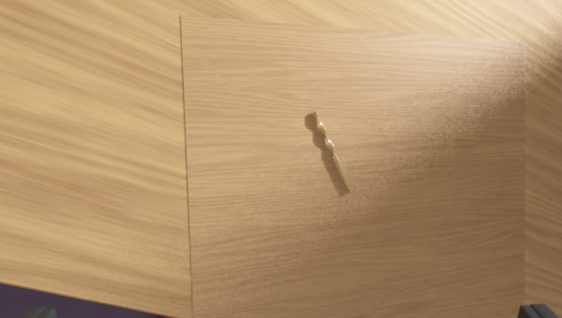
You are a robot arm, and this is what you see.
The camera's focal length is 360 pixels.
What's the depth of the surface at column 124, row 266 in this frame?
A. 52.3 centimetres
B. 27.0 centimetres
B
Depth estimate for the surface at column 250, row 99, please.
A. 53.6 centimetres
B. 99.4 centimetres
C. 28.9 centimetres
C
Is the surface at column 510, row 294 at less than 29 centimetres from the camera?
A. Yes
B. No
B
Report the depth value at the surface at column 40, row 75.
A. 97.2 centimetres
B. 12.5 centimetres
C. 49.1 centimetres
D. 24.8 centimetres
D
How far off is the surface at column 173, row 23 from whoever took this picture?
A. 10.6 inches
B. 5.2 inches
A
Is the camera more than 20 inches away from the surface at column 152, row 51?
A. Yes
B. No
B
